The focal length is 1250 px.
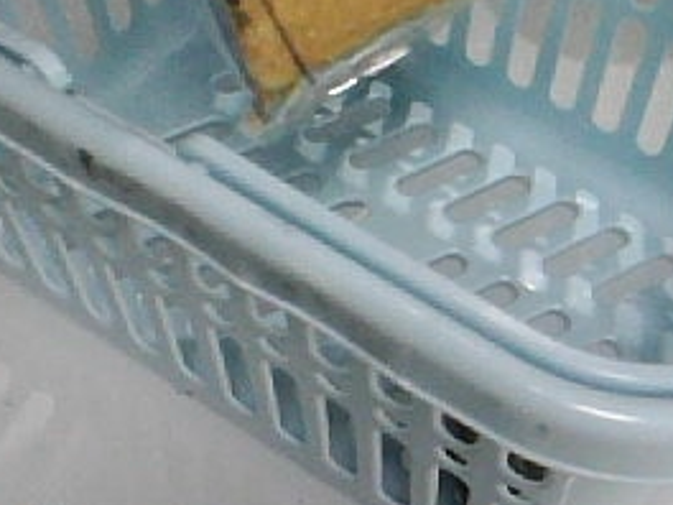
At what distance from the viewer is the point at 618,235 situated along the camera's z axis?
471mm

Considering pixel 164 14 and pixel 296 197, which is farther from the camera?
pixel 164 14

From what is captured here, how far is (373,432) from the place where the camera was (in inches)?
13.71

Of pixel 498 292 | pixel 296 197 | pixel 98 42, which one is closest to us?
pixel 296 197

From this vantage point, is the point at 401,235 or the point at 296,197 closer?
the point at 296,197

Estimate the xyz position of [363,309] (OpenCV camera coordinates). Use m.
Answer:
(0.005, 0.011, 0.243)

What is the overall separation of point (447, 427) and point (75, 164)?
118 millimetres

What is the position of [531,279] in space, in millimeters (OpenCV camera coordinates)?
(72, 10, 458)

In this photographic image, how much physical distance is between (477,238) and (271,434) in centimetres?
11.2

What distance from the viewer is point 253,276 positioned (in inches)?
10.31

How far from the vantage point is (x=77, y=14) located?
18.47 inches

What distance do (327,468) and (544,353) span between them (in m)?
0.181

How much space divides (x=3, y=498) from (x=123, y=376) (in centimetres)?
5.6

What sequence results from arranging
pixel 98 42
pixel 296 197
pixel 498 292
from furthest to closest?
pixel 98 42, pixel 498 292, pixel 296 197

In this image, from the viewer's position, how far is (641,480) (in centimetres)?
23.6

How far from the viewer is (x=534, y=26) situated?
458 millimetres

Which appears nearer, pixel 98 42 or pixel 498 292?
pixel 498 292

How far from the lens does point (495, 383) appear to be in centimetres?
23.3

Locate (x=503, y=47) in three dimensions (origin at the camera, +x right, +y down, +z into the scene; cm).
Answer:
(6.4, -7.8, 47.5)

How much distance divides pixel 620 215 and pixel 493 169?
0.053m

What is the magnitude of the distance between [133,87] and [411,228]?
126mm

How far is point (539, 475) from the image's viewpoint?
0.313 meters

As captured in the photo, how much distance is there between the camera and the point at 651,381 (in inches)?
9.07
